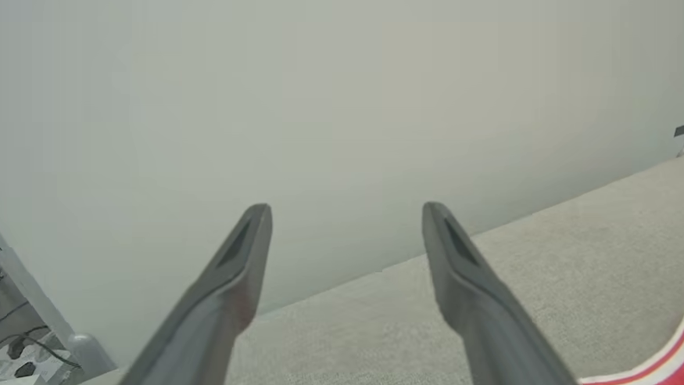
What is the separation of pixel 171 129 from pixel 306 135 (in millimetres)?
176

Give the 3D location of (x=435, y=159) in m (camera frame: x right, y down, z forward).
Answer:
(0.149, -0.053, 0.611)

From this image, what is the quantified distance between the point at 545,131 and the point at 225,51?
20.59 inches

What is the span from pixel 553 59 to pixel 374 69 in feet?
0.954

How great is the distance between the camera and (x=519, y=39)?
55.6cm

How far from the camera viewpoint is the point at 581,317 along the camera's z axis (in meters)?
0.321

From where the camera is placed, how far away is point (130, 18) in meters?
0.415

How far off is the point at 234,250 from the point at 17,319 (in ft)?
4.406

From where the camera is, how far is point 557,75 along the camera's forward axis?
1.984 ft

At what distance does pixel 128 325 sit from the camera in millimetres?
601

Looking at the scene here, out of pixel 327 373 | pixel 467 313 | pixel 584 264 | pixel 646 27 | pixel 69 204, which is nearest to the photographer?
pixel 467 313

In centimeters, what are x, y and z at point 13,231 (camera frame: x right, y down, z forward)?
(-43.9, 5.2, 48.7)

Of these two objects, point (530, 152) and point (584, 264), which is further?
point (530, 152)

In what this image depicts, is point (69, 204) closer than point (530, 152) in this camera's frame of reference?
Yes

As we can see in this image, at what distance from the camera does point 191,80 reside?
1.518 feet

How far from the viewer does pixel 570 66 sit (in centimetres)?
60.3

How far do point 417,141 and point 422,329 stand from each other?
1.053 feet

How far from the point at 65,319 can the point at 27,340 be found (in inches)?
19.82

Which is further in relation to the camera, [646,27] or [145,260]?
[646,27]

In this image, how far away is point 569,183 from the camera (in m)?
0.717

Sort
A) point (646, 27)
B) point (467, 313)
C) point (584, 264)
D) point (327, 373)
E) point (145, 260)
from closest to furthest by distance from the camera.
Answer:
point (467, 313) < point (327, 373) < point (584, 264) < point (145, 260) < point (646, 27)

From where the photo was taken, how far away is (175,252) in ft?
1.848

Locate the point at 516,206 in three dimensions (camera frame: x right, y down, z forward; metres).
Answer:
(0.317, 0.025, 0.703)
